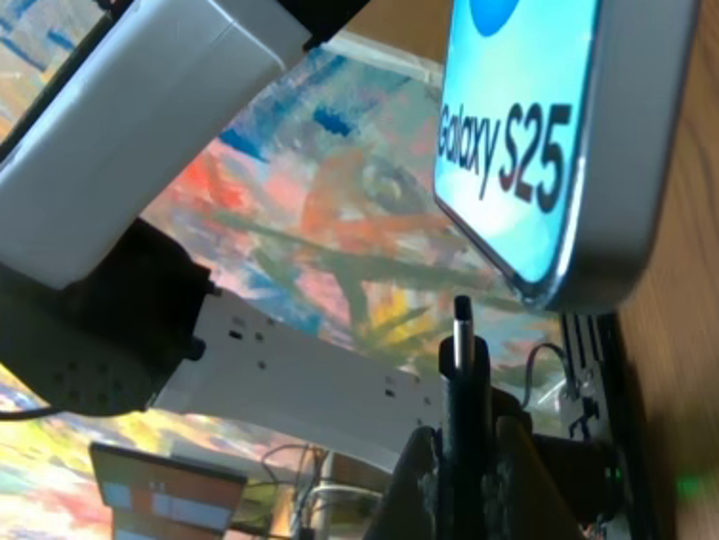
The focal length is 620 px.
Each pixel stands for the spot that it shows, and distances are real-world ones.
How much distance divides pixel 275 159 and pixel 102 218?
2.383 feet

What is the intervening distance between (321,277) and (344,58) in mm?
496

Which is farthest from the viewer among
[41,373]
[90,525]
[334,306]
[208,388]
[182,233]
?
[90,525]

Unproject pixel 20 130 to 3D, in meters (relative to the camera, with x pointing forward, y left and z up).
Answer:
(0.275, 0.139, 0.058)

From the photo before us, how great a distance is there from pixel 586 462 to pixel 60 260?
37.4 centimetres

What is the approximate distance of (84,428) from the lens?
6.016 ft

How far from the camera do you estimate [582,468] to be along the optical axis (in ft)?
1.49

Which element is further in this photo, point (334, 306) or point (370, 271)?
point (334, 306)

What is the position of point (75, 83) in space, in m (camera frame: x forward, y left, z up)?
(0.250, 0.107, 0.072)

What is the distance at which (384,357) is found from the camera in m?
1.44

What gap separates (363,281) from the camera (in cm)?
122.9

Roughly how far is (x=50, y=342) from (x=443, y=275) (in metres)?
0.93

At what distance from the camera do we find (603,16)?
4.1 centimetres

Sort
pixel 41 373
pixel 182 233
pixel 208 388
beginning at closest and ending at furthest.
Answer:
pixel 41 373 < pixel 208 388 < pixel 182 233

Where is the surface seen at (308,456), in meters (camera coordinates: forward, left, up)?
(1.627, 0.123, -0.473)

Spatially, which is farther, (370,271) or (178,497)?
(178,497)

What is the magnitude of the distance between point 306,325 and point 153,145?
3.660 ft

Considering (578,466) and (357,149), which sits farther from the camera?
(357,149)

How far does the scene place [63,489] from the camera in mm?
2264

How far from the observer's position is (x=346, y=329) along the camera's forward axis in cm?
136.2

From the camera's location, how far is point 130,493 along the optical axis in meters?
1.73

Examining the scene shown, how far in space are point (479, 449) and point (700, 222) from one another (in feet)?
1.52

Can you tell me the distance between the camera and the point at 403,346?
1.40 meters
